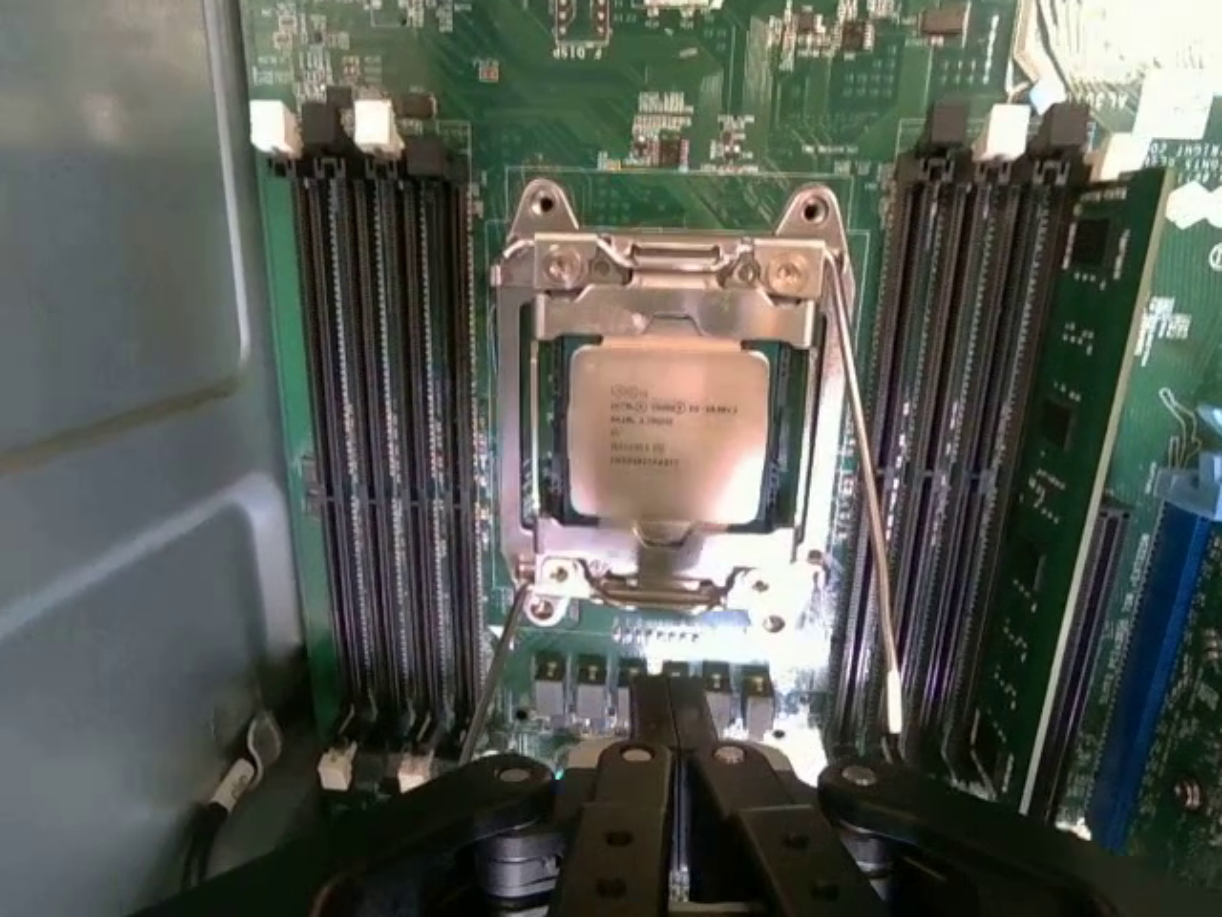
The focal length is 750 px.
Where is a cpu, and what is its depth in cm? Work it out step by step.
Location: (671, 438)
Edges: (567, 428), (767, 435)
Size in pixels = √((767 - 567)² + (435 - 428)²) = 200 px
Actual size ≈ 4.3 cm
Distance from the camera = focal length · actual size / size in pixels = 750 · 4.3 / 200 = 16.1 cm
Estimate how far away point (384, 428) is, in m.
0.17
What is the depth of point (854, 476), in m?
0.17
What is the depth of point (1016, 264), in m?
0.15
